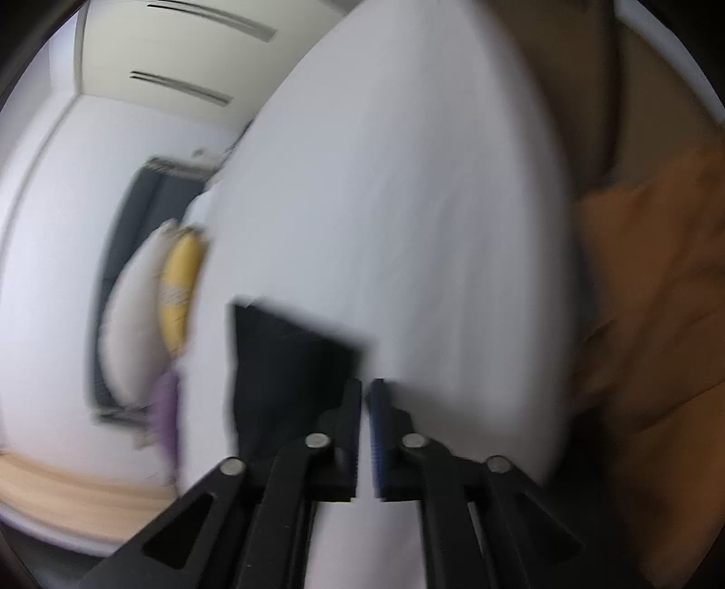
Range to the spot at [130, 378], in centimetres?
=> 125.4
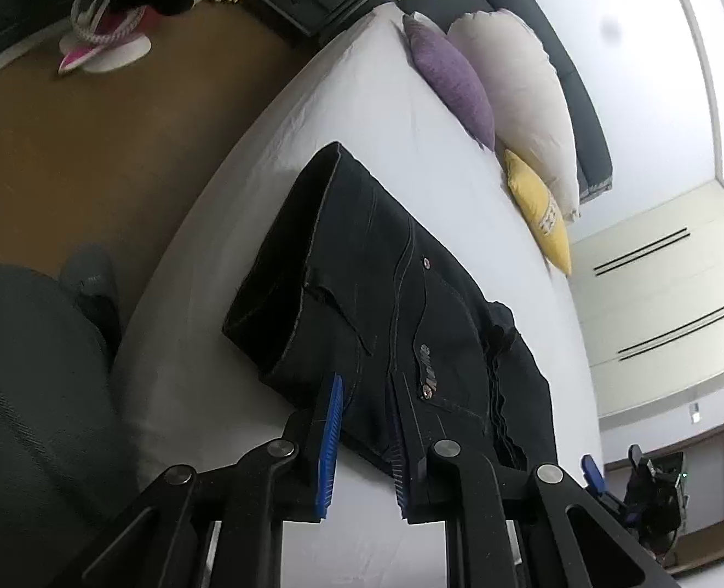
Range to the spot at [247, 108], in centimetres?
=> 125.1
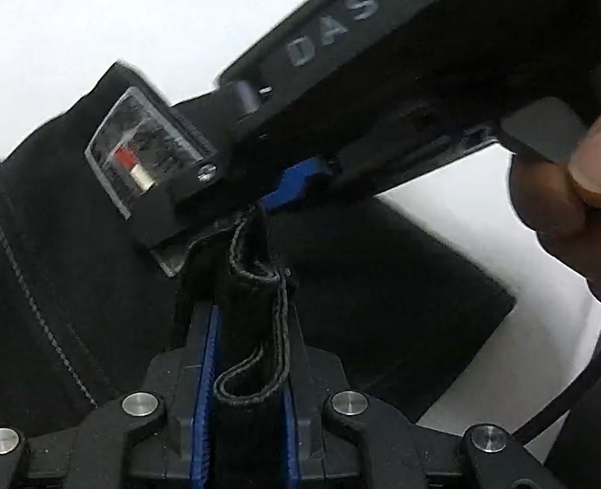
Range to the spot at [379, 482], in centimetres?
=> 6.5
